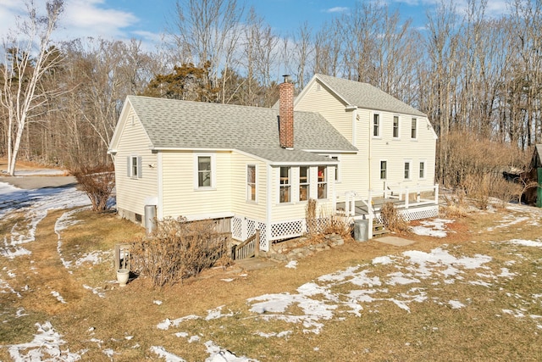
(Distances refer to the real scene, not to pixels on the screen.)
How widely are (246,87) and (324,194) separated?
105 ft

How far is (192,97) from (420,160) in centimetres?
2347

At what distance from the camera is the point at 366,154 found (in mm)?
21469

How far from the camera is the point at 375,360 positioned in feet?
20.2

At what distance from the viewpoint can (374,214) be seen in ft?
54.7

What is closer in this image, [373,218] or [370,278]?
[370,278]

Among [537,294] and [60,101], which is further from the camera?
[60,101]

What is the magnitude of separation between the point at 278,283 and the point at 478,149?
2491 cm

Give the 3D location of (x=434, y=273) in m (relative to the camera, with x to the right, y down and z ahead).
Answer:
(4.93, 2.78, 10.74)

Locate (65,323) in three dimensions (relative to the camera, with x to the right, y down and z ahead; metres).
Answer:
(-4.41, 3.06, 7.67)

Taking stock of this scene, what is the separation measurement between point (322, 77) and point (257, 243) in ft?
43.7

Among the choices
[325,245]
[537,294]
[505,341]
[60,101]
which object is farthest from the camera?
[60,101]

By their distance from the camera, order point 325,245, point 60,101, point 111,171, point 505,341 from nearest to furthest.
point 505,341, point 325,245, point 111,171, point 60,101

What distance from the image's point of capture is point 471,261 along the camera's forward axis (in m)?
11.8

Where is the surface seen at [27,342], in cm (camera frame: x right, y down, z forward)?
(-462, 307, 678)

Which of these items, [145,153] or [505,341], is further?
[145,153]

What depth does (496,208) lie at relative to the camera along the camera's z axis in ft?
74.0

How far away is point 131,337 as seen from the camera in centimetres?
701

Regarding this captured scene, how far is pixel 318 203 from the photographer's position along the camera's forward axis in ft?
49.9

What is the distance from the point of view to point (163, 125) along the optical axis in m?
15.5

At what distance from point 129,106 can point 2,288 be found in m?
9.52

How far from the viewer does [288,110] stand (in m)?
16.4

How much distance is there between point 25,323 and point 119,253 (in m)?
3.14
